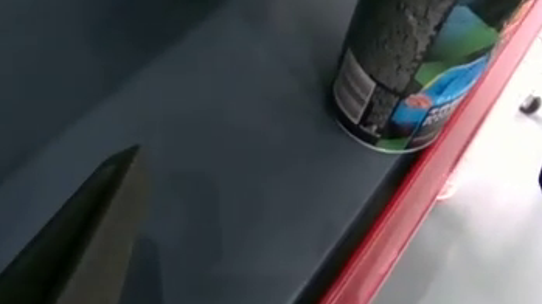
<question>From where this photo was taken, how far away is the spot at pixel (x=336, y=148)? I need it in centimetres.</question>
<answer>26.5</answer>
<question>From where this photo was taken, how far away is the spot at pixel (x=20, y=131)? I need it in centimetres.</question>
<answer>25.3</answer>
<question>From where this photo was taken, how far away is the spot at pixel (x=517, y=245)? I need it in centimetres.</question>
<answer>129.9</answer>
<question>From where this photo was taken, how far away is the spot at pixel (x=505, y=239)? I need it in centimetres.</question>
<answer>130.2</answer>
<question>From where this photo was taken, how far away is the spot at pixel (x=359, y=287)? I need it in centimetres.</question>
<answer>24.6</answer>
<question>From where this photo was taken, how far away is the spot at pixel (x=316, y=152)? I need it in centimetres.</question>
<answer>26.2</answer>
